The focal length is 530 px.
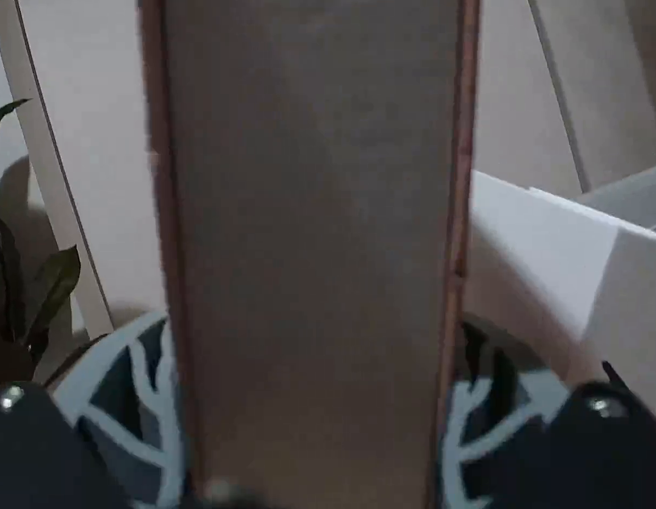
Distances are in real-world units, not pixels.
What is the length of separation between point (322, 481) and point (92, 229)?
1.417 m

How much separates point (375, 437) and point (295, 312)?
0.029 meters

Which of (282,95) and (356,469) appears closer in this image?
(282,95)

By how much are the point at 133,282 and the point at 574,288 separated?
140.0cm

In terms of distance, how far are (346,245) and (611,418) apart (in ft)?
0.161

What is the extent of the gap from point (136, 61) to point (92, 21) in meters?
0.160

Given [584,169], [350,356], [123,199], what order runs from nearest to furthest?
[350,356]
[123,199]
[584,169]

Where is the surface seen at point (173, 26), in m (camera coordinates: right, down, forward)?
(-0.023, -0.033, 0.072)

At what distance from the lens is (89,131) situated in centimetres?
132.8

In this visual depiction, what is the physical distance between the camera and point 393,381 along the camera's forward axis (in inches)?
3.83

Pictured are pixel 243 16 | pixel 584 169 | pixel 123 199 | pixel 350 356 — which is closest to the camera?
pixel 243 16

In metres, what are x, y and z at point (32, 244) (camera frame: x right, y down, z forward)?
(-0.670, -0.009, 1.162)

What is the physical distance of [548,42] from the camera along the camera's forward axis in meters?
1.492

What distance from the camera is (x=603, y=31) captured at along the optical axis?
4.973 ft

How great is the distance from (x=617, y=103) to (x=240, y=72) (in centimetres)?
180.7

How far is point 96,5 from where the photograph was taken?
1.270 metres

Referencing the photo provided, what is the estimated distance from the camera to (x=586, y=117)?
1.553 metres

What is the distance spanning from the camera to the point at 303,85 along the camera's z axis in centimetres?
7.7

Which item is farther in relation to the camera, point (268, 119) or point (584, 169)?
point (584, 169)

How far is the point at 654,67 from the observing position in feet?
5.135

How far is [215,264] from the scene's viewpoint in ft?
0.291

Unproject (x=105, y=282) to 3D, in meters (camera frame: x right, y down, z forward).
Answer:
(-0.593, 0.085, 1.406)
